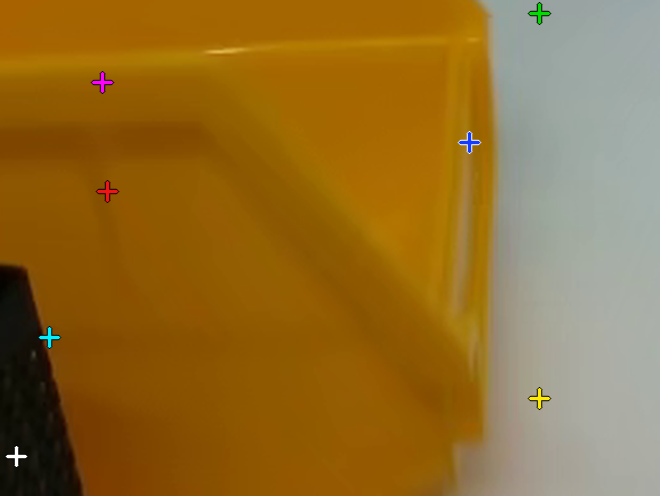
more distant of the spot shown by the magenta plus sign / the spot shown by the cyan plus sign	the spot shown by the cyan plus sign
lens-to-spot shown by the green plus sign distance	0.526 meters
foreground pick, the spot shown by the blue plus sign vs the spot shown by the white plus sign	the spot shown by the white plus sign
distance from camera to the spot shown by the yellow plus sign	0.354 meters
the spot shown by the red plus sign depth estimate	0.260 meters
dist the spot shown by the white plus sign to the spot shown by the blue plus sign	0.164 meters
